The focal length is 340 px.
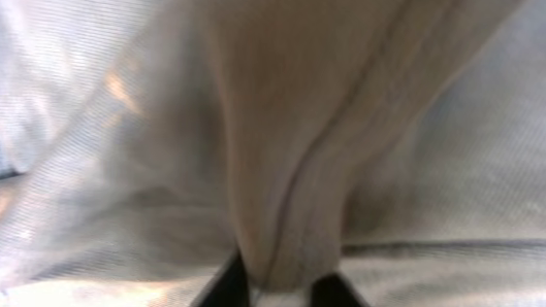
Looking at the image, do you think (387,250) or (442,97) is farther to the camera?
(387,250)

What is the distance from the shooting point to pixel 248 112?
8.0 cm

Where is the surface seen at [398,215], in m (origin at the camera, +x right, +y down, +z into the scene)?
(0.032, 0.016, 0.085)

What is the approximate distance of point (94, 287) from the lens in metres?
0.123

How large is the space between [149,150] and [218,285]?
0.139 feet

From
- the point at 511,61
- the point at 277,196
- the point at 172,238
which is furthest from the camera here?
the point at 172,238

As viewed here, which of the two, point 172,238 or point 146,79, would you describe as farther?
point 172,238

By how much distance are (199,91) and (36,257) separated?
8.3 cm

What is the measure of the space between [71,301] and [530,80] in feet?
0.528

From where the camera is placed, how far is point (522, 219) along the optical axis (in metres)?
0.077

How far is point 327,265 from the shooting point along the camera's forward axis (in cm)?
8.6

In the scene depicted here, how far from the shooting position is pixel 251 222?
8.8cm

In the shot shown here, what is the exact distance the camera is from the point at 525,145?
0.070 meters

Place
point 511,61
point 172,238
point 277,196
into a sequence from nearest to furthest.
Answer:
1. point 511,61
2. point 277,196
3. point 172,238

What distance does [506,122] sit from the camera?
6.9 cm

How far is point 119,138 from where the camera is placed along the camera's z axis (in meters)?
0.093

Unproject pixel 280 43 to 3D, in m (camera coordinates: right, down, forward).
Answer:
(0.002, -0.024, 0.073)

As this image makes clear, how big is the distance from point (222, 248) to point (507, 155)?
0.264 feet

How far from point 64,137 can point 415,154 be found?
9.6 centimetres

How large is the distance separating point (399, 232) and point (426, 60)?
0.148 ft

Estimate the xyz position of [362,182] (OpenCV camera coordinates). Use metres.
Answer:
(0.023, 0.007, 0.084)

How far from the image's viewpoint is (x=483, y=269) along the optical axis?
0.287 ft

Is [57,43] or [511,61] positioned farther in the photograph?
[57,43]
